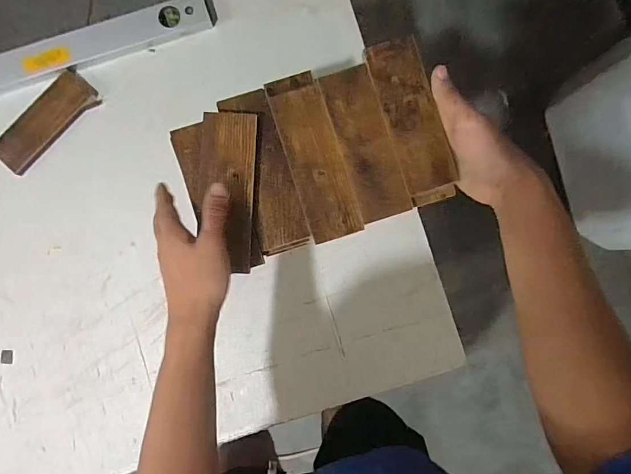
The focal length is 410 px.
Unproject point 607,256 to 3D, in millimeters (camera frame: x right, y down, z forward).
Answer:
(962, 64, 1358)

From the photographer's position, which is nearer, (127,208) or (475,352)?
(127,208)

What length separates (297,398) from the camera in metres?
0.648

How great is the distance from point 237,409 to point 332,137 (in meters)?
0.453

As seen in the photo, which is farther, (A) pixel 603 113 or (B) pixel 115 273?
(A) pixel 603 113

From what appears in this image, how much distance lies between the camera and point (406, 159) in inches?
18.34

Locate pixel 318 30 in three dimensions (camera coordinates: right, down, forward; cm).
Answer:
(0.5, -33.0, 66.1)

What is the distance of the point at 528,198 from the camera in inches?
15.43

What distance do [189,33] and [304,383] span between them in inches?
23.31

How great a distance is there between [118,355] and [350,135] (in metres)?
0.508

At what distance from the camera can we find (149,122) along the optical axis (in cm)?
66.0

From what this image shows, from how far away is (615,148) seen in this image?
116.4 centimetres

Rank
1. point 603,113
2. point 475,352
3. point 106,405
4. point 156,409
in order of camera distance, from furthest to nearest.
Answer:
point 475,352
point 603,113
point 106,405
point 156,409

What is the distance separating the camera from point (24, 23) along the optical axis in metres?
1.632

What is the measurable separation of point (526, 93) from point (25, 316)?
62.37 inches

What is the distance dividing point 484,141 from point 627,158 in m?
1.007

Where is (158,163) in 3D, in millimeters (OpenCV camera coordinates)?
(-257, -119, 661)

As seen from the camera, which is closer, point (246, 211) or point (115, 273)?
point (246, 211)

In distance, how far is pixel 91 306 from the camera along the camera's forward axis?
25.57 inches

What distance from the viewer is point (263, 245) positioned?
46.3cm

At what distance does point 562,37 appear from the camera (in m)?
1.318

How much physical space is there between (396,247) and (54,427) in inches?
24.52

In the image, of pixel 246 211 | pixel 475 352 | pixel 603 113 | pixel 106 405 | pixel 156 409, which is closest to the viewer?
pixel 156 409
